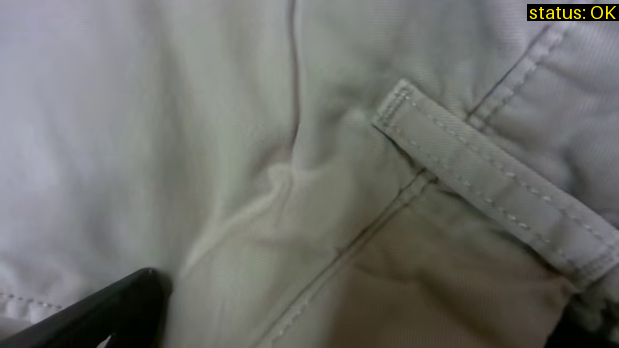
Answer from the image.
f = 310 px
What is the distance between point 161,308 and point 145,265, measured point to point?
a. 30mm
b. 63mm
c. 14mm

c

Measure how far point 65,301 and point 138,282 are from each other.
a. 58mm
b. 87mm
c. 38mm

c

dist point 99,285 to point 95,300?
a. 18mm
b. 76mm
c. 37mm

c

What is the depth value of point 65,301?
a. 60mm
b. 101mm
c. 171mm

b

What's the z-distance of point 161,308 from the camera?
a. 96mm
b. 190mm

a

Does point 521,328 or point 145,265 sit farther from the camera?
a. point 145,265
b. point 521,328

a

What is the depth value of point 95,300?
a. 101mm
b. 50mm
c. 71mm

c

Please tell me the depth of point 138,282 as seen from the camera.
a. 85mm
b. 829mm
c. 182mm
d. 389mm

a

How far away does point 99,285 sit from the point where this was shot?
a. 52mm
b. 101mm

b

